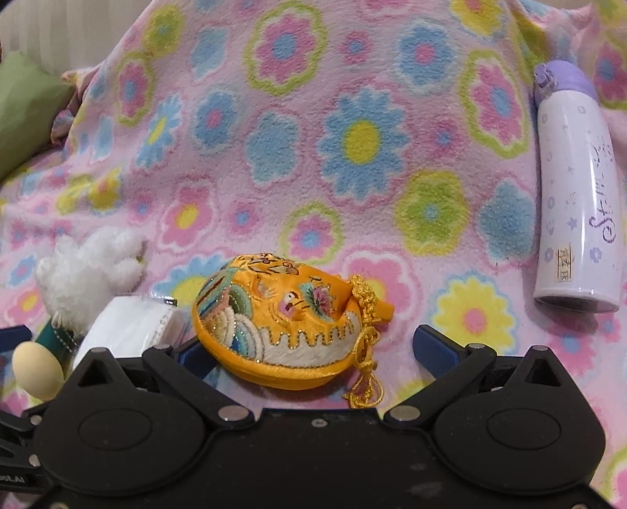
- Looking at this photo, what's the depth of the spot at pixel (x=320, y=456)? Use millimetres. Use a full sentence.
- The estimated depth of the spot at pixel (x=320, y=456) from the camera is 45 millimetres.
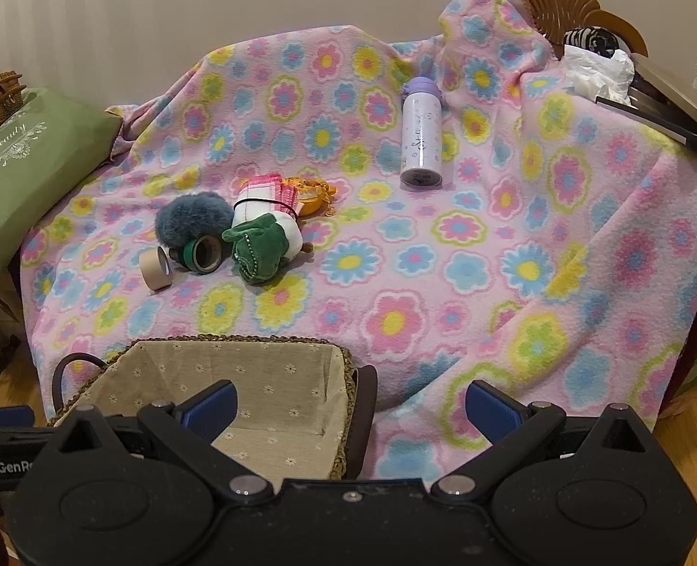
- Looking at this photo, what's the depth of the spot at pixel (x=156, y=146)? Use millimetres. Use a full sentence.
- The estimated depth of the spot at pixel (x=156, y=146) from the camera is 604 millimetres.
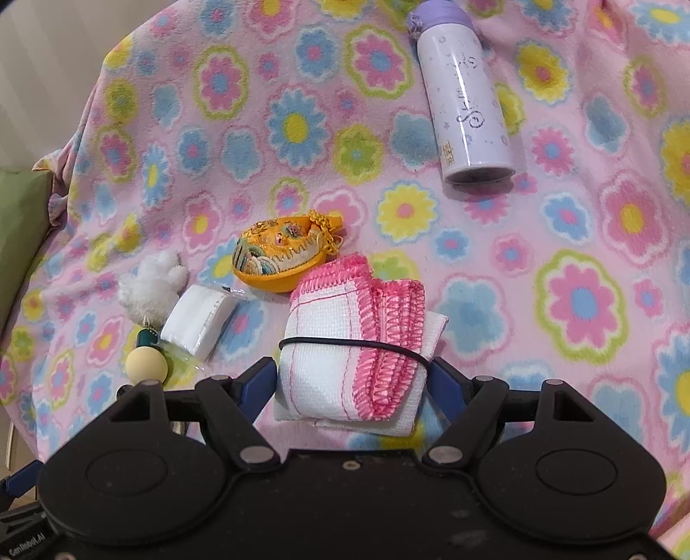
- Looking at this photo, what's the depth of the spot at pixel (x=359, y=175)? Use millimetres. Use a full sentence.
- The estimated depth of the spot at pixel (x=359, y=175) from the camera is 302 millimetres.
